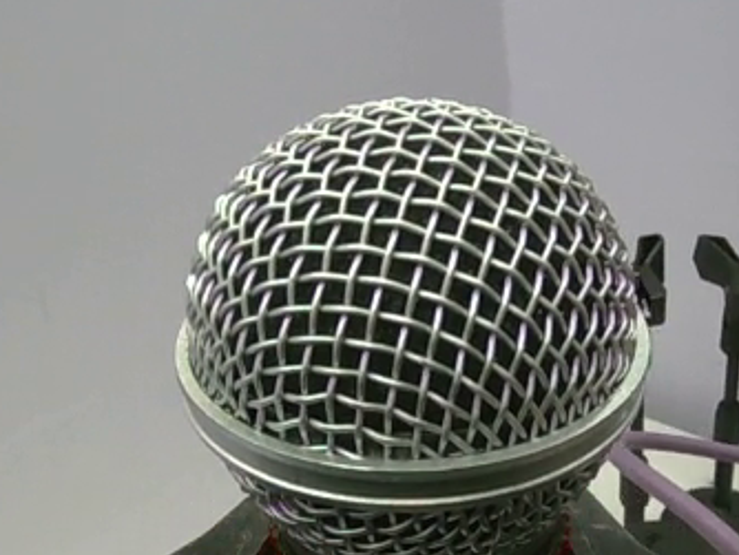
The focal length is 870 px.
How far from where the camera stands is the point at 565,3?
2.847ft

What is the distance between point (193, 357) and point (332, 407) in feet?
0.07

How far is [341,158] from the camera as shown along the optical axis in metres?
0.09

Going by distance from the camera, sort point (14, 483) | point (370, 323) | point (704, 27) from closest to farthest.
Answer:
point (370, 323) < point (14, 483) < point (704, 27)

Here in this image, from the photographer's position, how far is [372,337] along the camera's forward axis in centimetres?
8.2

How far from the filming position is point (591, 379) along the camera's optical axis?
0.09 m

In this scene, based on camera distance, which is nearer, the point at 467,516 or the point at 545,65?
the point at 467,516

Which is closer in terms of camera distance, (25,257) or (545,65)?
(25,257)

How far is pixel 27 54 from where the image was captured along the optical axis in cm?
59.0

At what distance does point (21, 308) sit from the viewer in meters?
0.62

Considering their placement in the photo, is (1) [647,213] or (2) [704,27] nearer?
(2) [704,27]

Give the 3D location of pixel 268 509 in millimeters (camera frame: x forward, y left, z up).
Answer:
(94, 11, -25)

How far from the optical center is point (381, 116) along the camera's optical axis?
95 millimetres

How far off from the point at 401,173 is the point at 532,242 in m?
0.01

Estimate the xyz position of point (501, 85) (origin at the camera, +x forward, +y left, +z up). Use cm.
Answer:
(94.2, -14.2, 20.3)

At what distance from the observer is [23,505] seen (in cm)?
64.9

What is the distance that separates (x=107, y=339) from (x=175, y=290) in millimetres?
66

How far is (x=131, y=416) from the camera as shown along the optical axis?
699 millimetres

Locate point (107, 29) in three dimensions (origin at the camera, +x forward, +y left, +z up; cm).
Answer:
(62.4, 17.3, 16.3)

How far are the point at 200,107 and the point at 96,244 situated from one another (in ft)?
0.43

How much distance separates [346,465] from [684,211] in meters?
0.84

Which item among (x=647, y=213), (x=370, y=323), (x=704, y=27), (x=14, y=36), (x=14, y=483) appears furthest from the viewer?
(x=647, y=213)

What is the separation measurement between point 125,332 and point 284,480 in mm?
620
